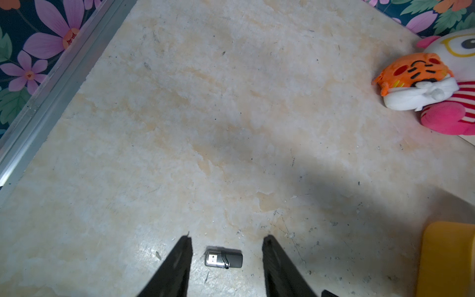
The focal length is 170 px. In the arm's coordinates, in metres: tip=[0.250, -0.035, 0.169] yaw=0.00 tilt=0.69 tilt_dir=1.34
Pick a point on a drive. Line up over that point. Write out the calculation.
Drive: at (223, 257)
Spot straight below the gripper: (211, 206)
Error right in the picture ≈ 0.017 m
Error up in the picture ≈ -0.065 m
Picture right, in the arm's axes = (cos(yaw), sin(yaw)) = (cos(0.00), sin(0.00)) = (1.000, 0.000)
Picture up, in the arm's axes = (-sin(yaw), cos(yaw)) = (0.000, 1.000)
Move = error right · picture right + error up · picture up = 0.017 · (1.000, 0.000) + (-0.065) · (0.000, 1.000) = (0.017, -0.065) m
Target = tip + move = (0.250, -0.035) + (0.017, -0.065) = (0.267, -0.100) m
Distance to move = √(0.017² + (-0.065)²) = 0.067 m
Lined up already (within 0.02 m)? 0.067 ≥ 0.02, so no
